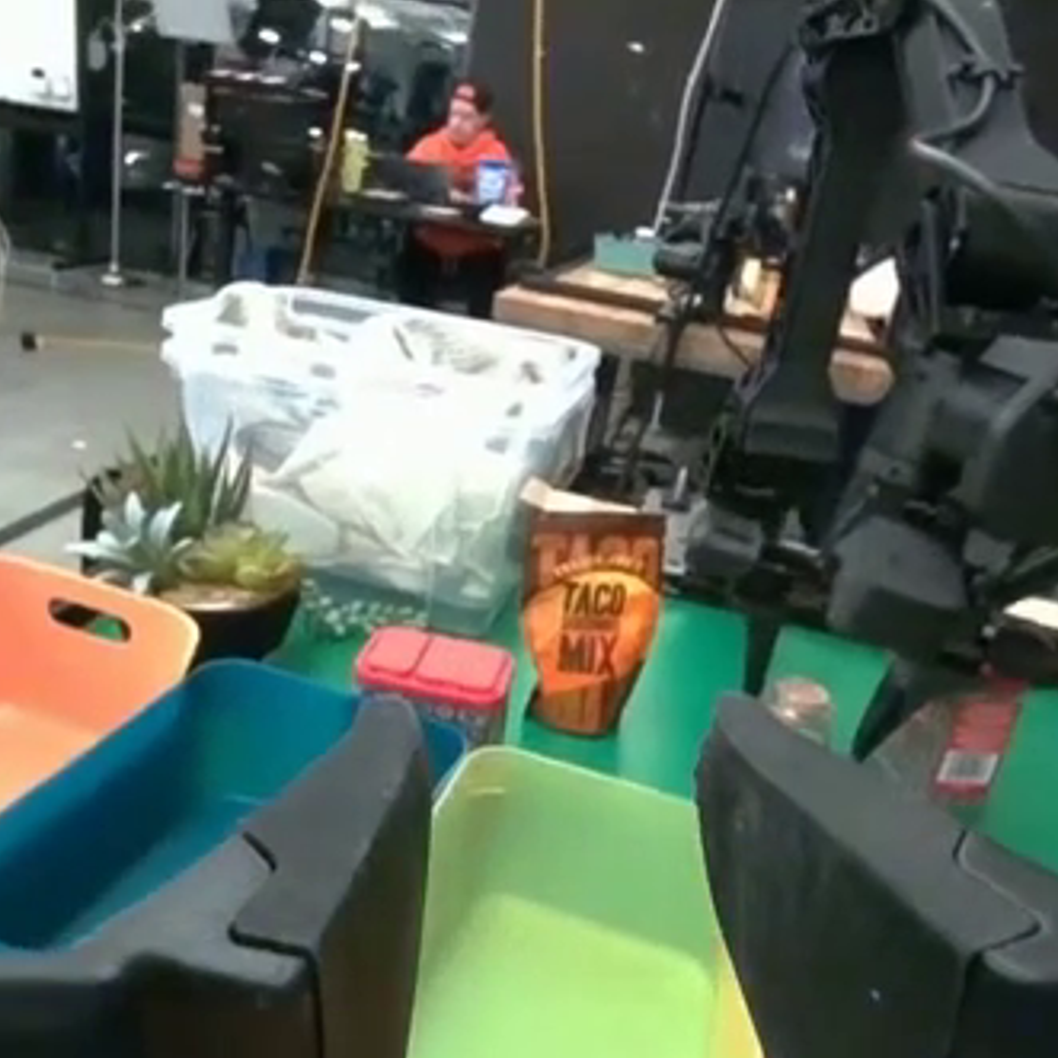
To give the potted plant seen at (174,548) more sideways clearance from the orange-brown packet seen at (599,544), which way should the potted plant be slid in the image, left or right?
left
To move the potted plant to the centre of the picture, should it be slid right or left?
right
